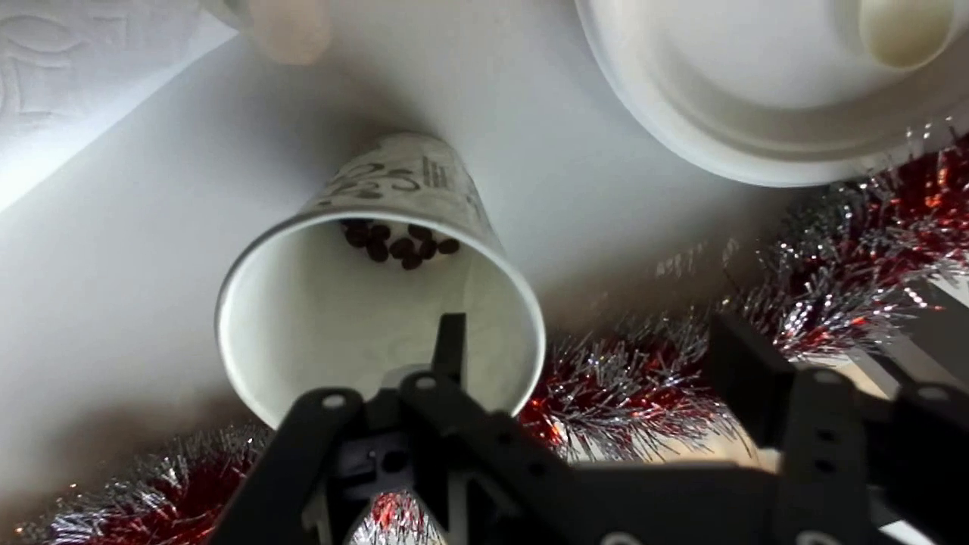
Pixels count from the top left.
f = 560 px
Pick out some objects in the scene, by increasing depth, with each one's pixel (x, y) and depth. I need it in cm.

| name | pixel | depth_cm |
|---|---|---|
| white paper cup | [302, 309] | 18.9 |
| white paper towel | [70, 70] | 19.0 |
| white plate | [779, 94] | 23.8 |
| brown coffee bean | [376, 250] | 24.3 |
| brown coffee bean | [403, 247] | 24.6 |
| red silver tinsel garland | [838, 275] | 25.3 |

